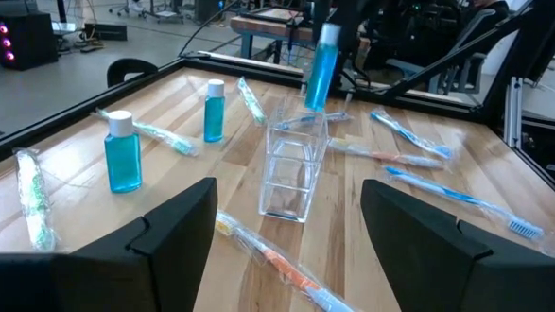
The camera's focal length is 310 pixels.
Up or down in my own frame, to aim at the toothbrush at [519, 226]?
down
Robot, how far forward along the gripper's axis is the small blue bottle at [122, 141] from your fingertips, in mm?
200
What left-right shift would put the TCP in line with the toothbrush at [519, 226], in mm?
290 right
How far do the fingertips need to slide left or right to match up with the small blue bottle at [122, 141], in mm?
157 left
how far in front of the tool tip is the toothbrush at [519, 226], along the approach
Give it in mm.
206
